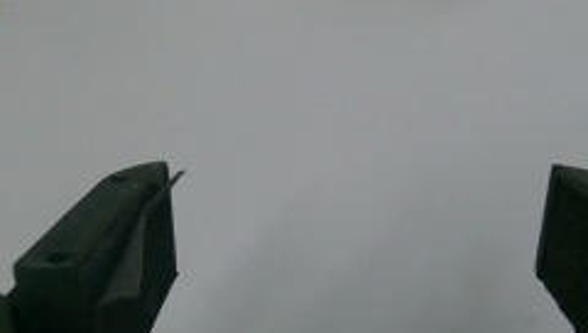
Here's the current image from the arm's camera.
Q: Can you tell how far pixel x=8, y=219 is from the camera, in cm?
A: Close to 22.0 cm.
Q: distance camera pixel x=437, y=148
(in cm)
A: 18.3 cm or so.
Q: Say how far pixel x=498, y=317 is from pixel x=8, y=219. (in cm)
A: Straight line: 19.1 cm.
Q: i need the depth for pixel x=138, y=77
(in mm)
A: It's roughly 251 mm from the lens.
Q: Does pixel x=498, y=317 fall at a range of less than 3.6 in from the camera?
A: nope
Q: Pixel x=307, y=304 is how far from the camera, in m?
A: I'd estimate 0.164 m.
